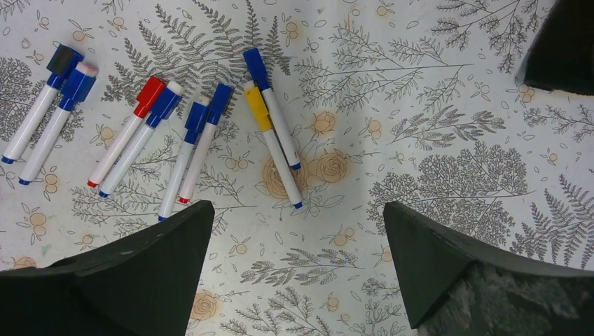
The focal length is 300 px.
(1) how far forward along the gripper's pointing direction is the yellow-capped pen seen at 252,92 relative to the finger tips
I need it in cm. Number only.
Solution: 12.3
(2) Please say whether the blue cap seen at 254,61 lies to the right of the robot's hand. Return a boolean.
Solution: false
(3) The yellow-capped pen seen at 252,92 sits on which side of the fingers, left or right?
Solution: left
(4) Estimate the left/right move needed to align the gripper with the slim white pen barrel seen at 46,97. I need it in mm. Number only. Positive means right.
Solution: -200
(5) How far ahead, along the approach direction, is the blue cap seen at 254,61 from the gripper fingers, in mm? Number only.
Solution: 142
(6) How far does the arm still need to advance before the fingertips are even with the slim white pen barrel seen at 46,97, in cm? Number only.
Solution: 11.5
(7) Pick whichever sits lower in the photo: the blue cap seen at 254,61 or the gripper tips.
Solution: the gripper tips
